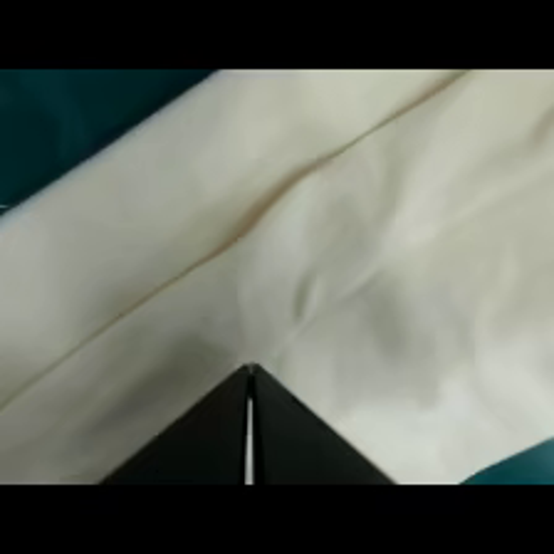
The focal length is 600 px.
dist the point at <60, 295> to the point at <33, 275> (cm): 0.8
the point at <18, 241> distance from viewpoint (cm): 14.8
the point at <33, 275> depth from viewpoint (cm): 15.0
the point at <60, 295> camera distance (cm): 15.2
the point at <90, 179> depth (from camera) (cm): 15.0
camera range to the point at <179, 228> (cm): 15.8
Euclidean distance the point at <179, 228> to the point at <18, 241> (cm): 4.0
